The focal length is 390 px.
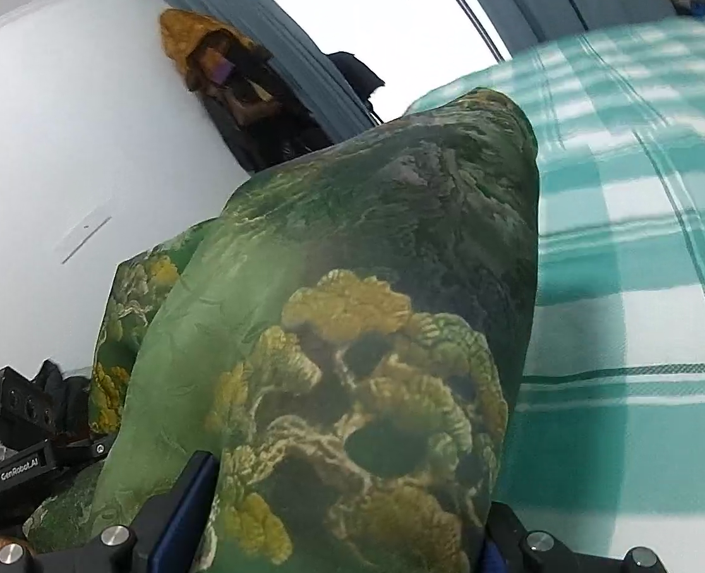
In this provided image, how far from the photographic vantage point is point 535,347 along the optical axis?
0.229 metres

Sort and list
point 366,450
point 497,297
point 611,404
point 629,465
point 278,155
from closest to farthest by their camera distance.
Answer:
point 366,450
point 497,297
point 629,465
point 611,404
point 278,155

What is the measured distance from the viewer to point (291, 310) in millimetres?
95

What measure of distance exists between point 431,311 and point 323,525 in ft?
0.176

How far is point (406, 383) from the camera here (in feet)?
0.265

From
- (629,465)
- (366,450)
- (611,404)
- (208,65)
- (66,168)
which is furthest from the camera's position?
(208,65)

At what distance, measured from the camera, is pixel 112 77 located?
1611 millimetres

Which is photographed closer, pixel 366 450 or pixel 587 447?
pixel 366 450

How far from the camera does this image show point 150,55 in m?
1.774

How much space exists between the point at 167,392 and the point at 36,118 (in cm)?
209.6

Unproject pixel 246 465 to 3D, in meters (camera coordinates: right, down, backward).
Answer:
(-0.023, 0.038, -0.076)

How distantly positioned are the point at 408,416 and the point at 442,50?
2.749 metres

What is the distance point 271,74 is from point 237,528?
2.420 meters

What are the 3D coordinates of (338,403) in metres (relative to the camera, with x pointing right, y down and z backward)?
(-0.003, 0.024, -0.079)

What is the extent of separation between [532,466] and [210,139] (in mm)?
2277

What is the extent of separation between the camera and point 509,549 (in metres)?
0.065

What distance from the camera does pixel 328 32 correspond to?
234.0 centimetres

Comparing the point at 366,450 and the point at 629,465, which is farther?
the point at 629,465

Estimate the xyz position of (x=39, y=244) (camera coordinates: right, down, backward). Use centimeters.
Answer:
(-135.1, -25.2, -130.2)

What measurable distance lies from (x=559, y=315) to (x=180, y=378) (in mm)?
227

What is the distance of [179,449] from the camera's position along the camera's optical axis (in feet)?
0.327

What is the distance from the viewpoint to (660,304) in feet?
0.591

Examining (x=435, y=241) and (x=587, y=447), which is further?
(x=587, y=447)
